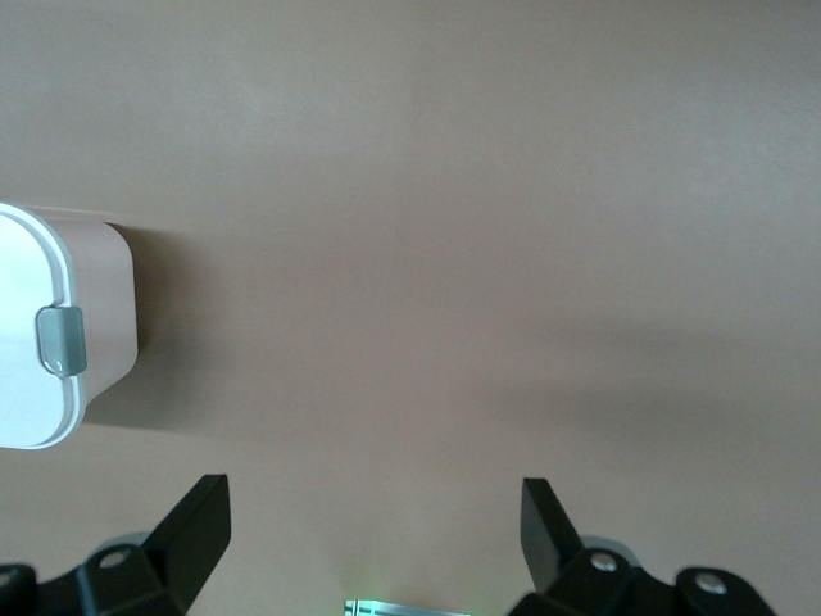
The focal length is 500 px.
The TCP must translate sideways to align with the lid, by 12.3 inches to the left.
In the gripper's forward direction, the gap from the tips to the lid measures 10.8 inches.
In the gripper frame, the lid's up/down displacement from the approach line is 0.7 inches up.
